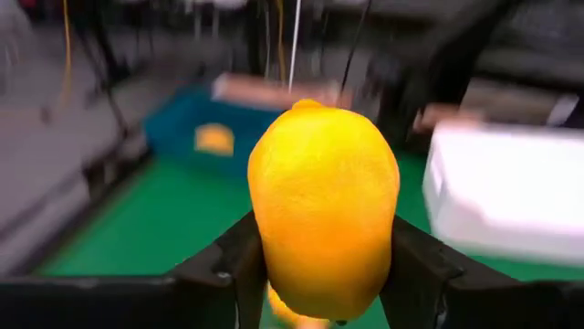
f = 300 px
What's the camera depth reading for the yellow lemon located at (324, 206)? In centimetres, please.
Around 7.3 cm.

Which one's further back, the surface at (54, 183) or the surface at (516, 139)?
The surface at (54, 183).

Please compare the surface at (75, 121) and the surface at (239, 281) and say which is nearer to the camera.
The surface at (239, 281).

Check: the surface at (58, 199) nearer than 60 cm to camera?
No.

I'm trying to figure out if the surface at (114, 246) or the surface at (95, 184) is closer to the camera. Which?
The surface at (114, 246).

